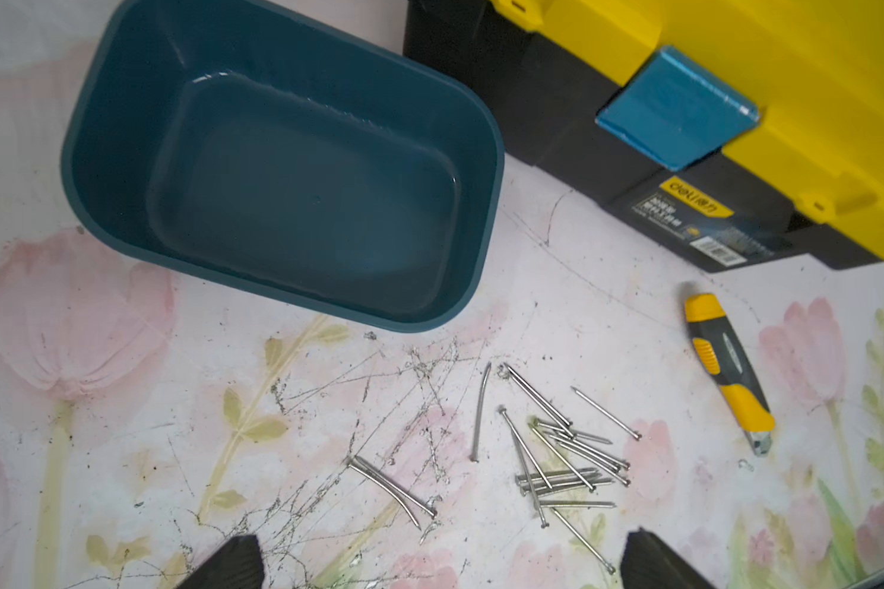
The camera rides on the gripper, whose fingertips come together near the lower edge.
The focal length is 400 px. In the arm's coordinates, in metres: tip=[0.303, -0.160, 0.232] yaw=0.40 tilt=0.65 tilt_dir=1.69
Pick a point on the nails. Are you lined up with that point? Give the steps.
Nails: at (564, 465)
Spot straight below the gripper: (384, 446)
Error right in the image ≈ 0.150 m
Error up in the image ≈ -0.019 m
Image right, in the arm's axes = (cos(yaw), sin(yaw)) = (cos(0.40), sin(0.40)) = (0.921, 0.389)
Image up, in the arm's axes = (-sin(yaw), cos(yaw)) = (-0.389, 0.921)
Move = error right · image right + error up · image up = 0.150 · (0.921, 0.389) + (-0.019) · (-0.389, 0.921) = (0.146, 0.041) m
Goal = tip + move = (0.303, -0.160) + (0.146, 0.041) = (0.449, -0.119) m
Distance to move = √(0.146² + 0.041²) = 0.152 m
Lined up (within 0.02 m)? 0.152 ≥ 0.02, so no
